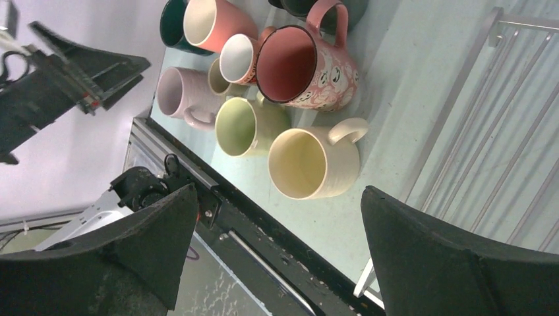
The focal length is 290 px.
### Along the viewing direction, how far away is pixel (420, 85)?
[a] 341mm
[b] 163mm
a

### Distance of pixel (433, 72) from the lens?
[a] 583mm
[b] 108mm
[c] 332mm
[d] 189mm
c

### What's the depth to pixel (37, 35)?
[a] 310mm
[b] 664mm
a

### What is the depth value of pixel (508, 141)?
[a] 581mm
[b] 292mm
b

